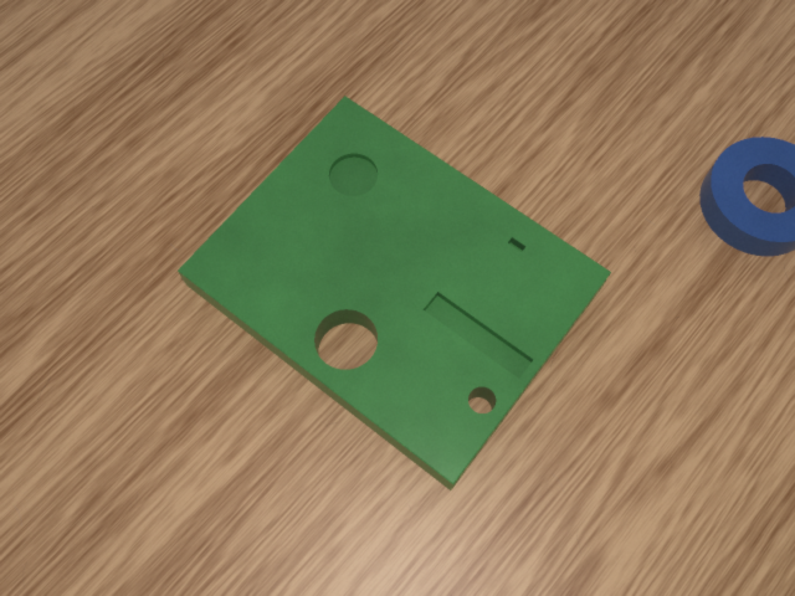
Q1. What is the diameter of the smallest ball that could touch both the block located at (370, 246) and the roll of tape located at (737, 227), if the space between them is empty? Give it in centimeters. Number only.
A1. 7.6

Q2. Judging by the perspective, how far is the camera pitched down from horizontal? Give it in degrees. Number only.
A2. 68

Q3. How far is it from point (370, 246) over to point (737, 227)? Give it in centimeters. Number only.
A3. 20.5

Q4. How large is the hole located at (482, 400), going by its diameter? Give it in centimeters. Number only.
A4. 1.4

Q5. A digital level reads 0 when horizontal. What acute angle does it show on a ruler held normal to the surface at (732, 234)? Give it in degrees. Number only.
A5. 0

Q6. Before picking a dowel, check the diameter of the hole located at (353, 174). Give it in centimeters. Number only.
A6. 2.8

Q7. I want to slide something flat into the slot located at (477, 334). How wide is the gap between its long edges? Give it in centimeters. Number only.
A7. 1.3

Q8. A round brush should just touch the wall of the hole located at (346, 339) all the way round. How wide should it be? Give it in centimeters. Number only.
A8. 3.3

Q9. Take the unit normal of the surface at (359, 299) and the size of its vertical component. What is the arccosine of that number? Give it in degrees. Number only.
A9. 0

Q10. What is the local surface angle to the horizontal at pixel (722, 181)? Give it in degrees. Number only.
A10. 0

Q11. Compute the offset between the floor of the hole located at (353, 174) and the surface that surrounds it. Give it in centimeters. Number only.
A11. 0.4

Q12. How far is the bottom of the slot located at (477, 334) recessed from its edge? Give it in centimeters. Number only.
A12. 0.6

